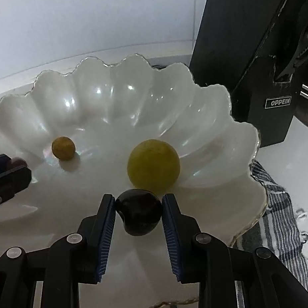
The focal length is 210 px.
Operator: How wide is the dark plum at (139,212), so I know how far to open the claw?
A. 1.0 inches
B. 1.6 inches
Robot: A
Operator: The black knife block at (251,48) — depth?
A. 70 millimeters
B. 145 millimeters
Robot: B
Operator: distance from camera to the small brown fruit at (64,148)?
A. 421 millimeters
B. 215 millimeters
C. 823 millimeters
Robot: B
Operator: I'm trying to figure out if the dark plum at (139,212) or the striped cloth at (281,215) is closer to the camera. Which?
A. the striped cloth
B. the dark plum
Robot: B
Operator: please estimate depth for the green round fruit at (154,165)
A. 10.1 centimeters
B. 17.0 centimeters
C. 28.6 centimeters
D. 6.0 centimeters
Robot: B
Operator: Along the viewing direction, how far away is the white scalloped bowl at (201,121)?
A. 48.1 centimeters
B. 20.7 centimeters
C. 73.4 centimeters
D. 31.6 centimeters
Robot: B
